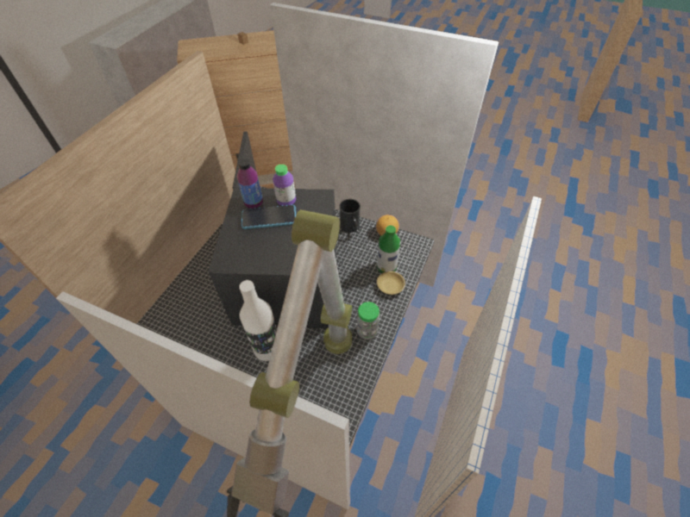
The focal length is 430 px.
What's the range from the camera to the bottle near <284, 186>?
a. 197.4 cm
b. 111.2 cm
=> b.
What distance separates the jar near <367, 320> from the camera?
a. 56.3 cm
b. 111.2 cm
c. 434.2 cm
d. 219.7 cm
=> b.
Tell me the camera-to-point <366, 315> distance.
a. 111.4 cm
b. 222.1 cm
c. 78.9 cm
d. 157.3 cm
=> a.
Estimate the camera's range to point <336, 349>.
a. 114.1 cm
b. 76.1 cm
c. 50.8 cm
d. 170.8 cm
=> a.
